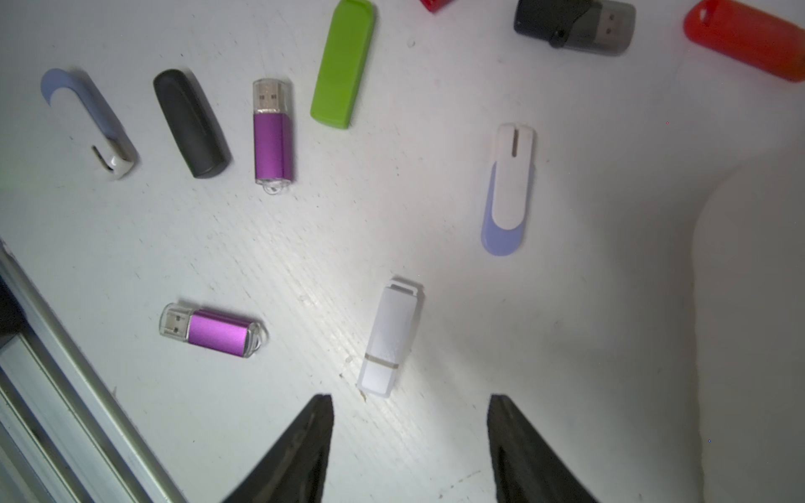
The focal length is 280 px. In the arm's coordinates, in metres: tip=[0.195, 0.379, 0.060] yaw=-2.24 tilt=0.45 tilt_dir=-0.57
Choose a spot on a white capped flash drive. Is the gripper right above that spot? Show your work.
White capped flash drive: at (390, 337)
Spot straight below the gripper: (409, 353)
Offset right in the picture ≈ -0.009 m
Offset up in the picture ≈ 0.008 m
Picture right, in the arm's axes = (cos(yaw), sin(yaw)) = (cos(-2.24), sin(-2.24)) = (-0.620, -0.784)
Picture up, in the arm's axes = (-sin(yaw), cos(yaw)) = (0.784, -0.620)
Move = offset right × picture right + offset up × picture up = -0.009 × (-0.620, -0.784) + 0.008 × (0.784, -0.620) = (0.012, 0.002) m
Goal = tip + move = (0.195, 0.379) + (0.012, 0.002) = (0.207, 0.381) m
Length of the move = √(0.012² + 0.002²) = 0.012 m
Lined up (within 0.02 m)? 0.012 < 0.02, so yes
